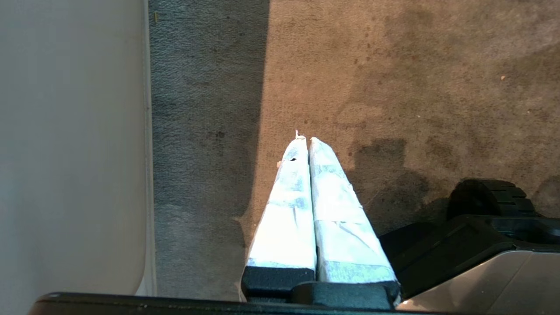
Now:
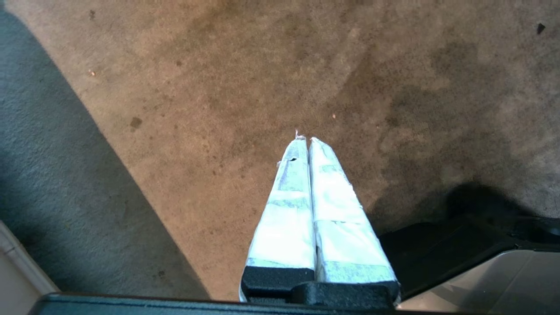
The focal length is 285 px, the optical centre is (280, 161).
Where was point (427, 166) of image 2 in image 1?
[469, 164]
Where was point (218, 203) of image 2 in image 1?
[254, 174]
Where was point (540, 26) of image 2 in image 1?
out of view
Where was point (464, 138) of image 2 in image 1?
[511, 139]
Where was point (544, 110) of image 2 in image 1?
out of view
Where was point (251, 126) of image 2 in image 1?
[302, 99]
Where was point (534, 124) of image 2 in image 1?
out of view
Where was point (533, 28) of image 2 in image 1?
out of view
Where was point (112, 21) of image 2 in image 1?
out of view
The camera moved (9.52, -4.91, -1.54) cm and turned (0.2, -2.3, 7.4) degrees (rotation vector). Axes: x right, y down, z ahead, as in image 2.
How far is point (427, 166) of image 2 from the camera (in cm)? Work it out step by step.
Match in image 1: (469, 164)
Lens distortion: small
With the camera's turn undone = (469, 164) rotated by (-0.2, 2.3, -7.4) degrees = (485, 139)
Shift in x = 485 - 427 = 58 px
Pixels from centre = 485 - 280 = 205 px
Depth = (focal length * move right - pixels from centre * move ahead) / shift = (285 * 9.52 - 205 * (-1.54)) / 58 = (2713.2 - (-315.7)) / 58 = 3028.9 / 58 = 52.2 cm
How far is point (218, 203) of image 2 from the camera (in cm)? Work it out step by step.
Match in image 1: (254, 174)
Lens distortion: small
With the camera's turn undone = (254, 174) rotated by (-0.2, 2.3, -7.4) degrees = (267, 177)
Shift in x = 267 - 218 = 49 px
Pixels from centre = 267 - 280 = -13 px
Depth = (focal length * move right - pixels from centre * move ahead) / shift = (285 * 9.52 - (-13) * (-1.54)) / 49 = (2713.2 - 20.02) / 49 = 2693.18 / 49 = 55.0 cm
